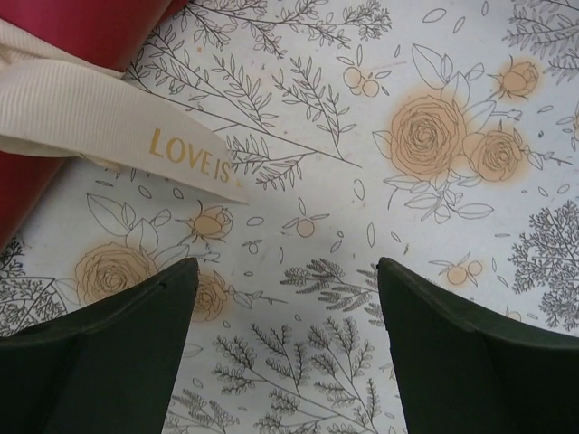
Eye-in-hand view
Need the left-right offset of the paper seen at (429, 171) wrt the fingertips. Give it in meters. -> right: 0.073 m
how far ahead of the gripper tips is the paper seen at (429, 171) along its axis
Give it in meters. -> 0.056 m
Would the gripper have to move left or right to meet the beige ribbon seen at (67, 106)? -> left
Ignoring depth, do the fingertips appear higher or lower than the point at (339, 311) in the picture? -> higher
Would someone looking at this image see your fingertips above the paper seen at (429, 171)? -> no
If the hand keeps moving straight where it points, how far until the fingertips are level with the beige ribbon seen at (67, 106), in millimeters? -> 7 mm
